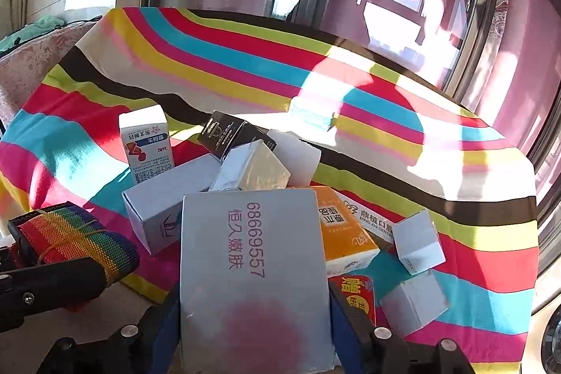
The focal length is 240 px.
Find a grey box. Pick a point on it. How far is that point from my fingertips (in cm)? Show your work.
Where the fingertips would meet: at (256, 286), depth ≈ 12.9 cm
Grey box: at (253, 281), depth ≈ 9.6 cm
Forward = object depth - fingertip depth = 9.6 - 12.9 = -3.3 cm
Right of the fingertips ≈ -0.1 cm
Down from the fingertips ≈ -1.2 cm
Straight-line distance = √(forward² + right² + down²) = √((-3.3)² + (-0.1)² + (-1.2)²) = 3.5 cm
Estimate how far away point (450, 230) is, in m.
0.250
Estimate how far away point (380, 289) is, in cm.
17.7
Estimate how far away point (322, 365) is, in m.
0.083
